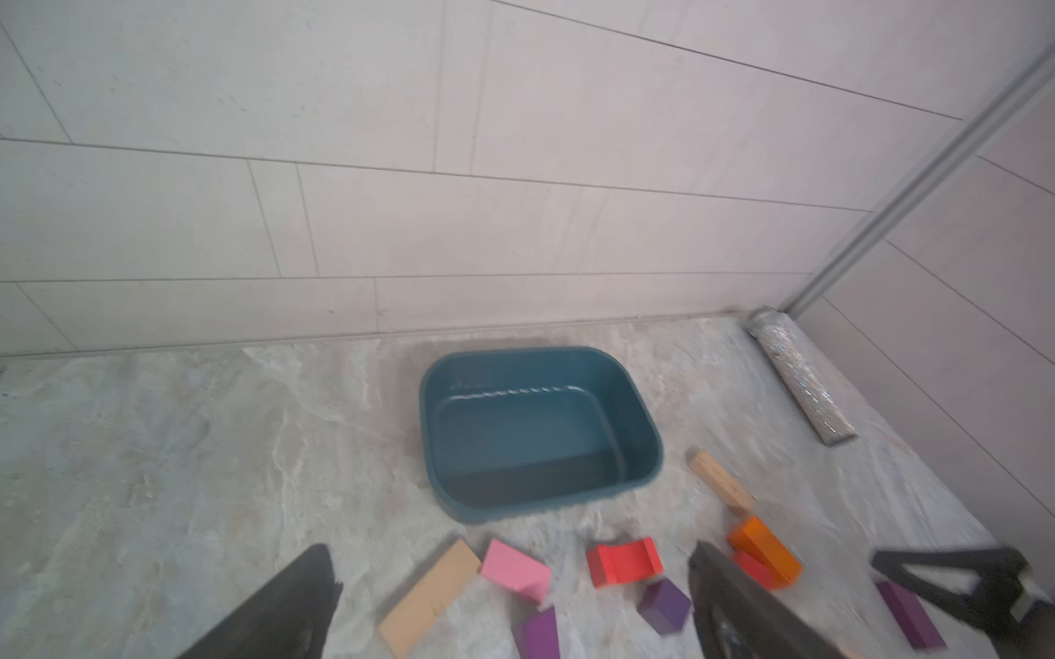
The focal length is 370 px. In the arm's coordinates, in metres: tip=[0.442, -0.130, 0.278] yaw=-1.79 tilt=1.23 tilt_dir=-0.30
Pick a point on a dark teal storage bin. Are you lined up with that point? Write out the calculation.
Dark teal storage bin: pixel (540, 435)
Where the gripper would land if it went straight down: (441, 652)
Offset right in the image ≈ 0.087 m
Offset up in the image ≈ 0.182 m
Image right, in the arm's axes = (cos(yaw), sin(yaw)) = (cos(-1.79), sin(-1.79)) = (-0.217, -0.976)
Image up, in the arm's axes = (-sin(yaw), cos(yaw)) = (0.976, -0.217)
Move = offset right · image right + offset up · image up = 0.087 · (-0.217, -0.976) + 0.182 · (0.976, -0.217) = (0.159, -0.124) m
New position = tip + move = (0.442, -0.130) + (0.159, -0.124) = (0.601, -0.254) m
Length of the move = √(0.159² + (-0.124)²) = 0.202 m
Lined up (within 0.02 m)? 0.202 ≥ 0.02, so no
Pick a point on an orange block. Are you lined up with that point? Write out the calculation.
Orange block: pixel (753, 539)
Where the gripper would land if it went straight down: (441, 652)
Offset right in the image ≈ 0.314 m
Offset up in the image ≈ 0.090 m
Image right, in the arm's axes = (cos(yaw), sin(yaw)) = (cos(-1.79), sin(-1.79)) = (-0.217, -0.976)
Image up, in the arm's axes = (-sin(yaw), cos(yaw)) = (0.976, -0.217)
Move = offset right · image right + offset up · image up = 0.314 · (-0.217, -0.976) + 0.090 · (0.976, -0.217) = (0.020, -0.326) m
New position = tip + move = (0.442, -0.130) + (0.020, -0.326) = (0.462, -0.456) m
Length of the move = √(0.020² + (-0.326)²) = 0.327 m
Lined up (within 0.02 m)? 0.327 ≥ 0.02, so no
